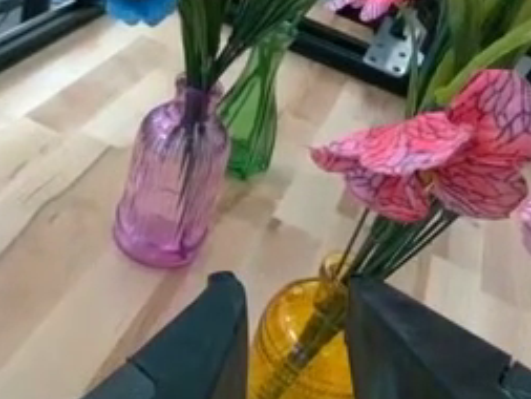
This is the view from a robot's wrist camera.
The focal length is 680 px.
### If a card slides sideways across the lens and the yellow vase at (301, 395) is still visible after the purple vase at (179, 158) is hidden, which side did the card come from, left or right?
left

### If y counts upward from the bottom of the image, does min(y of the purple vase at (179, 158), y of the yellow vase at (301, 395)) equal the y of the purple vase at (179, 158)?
no

